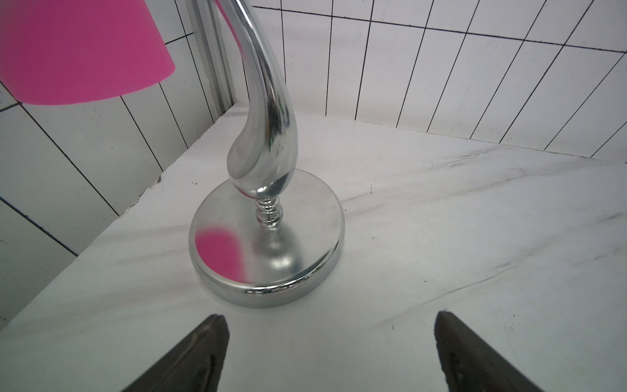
* **camera range to the surface at <550, 18> (inches):** 11.0
* **less depth (the surface at <430, 323> vs the surface at <244, 159>):** surface at <244, 159>
* **the surface at <524, 112> observed depth (inches):** 13.6
* **the surface at <248, 64> camera distance (inches):** 4.9
* **measured depth of the surface at <505, 14> (inches):** 11.1
